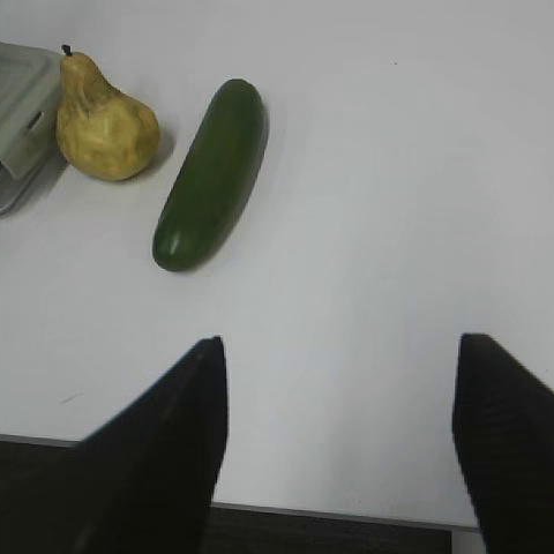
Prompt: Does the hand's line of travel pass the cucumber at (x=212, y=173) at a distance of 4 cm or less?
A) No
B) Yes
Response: A

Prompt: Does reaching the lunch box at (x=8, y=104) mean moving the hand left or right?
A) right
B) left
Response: B

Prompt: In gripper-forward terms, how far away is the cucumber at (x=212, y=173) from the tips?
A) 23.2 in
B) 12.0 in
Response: B

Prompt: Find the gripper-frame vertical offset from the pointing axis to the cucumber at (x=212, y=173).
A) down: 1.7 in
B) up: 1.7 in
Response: A

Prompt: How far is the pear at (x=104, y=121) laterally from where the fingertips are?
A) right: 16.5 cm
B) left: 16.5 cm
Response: B

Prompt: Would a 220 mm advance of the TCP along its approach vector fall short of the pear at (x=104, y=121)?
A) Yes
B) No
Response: A

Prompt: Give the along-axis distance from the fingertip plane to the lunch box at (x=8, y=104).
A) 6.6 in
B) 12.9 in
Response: B

